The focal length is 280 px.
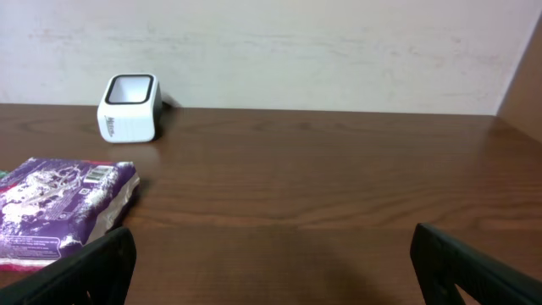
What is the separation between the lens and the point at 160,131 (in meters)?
0.509

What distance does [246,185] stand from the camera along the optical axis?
0.381 m

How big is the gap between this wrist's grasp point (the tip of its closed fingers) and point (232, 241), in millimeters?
217

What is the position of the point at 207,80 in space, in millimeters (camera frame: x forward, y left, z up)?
(579, 128, 150)

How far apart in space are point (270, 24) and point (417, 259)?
51.9cm

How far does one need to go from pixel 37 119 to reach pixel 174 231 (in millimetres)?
457

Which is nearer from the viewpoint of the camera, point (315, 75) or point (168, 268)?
point (168, 268)

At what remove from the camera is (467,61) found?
0.568 meters

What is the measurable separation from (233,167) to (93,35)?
0.397 m

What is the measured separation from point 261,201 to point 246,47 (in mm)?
333

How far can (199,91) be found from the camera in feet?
1.942

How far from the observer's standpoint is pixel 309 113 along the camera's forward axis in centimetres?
59.7

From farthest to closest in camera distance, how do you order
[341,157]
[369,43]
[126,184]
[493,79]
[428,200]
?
[493,79]
[369,43]
[341,157]
[428,200]
[126,184]

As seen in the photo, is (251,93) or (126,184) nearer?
(126,184)

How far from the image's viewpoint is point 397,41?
54.6 cm

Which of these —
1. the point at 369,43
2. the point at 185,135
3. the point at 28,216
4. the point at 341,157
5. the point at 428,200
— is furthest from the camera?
the point at 369,43

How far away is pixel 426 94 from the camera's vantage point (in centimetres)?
60.3

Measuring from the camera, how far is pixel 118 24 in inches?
20.53

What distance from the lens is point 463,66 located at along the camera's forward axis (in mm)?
573

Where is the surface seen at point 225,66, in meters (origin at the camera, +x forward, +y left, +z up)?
(0.565, 0.088, 0.174)

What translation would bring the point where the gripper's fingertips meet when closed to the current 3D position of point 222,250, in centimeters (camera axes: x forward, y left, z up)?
(19.4, 4.8, -6.9)

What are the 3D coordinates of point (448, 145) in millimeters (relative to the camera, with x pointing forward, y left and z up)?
(500, -330, 11)

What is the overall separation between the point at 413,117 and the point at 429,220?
0.334 metres

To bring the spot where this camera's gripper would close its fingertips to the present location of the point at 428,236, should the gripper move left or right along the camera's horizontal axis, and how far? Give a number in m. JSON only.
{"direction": "right", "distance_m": 0.051}

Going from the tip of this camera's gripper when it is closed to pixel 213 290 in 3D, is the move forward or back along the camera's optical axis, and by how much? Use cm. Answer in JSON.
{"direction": "forward", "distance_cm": 15.6}

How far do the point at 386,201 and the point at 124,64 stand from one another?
550 millimetres

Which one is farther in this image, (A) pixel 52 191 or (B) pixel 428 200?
(B) pixel 428 200
